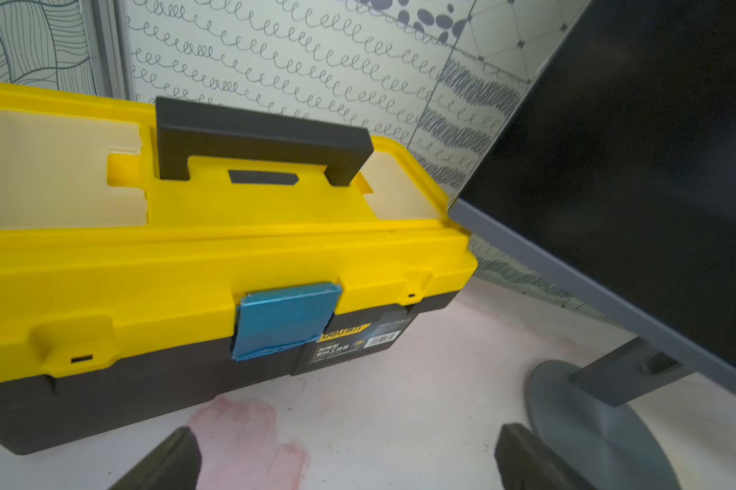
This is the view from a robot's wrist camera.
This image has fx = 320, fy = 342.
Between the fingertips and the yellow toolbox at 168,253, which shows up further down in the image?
The fingertips.

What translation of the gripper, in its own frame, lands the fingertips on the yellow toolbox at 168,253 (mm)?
Left 86 millimetres, up 25 millimetres and forward 74 millimetres.

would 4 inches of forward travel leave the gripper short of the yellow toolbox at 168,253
No.

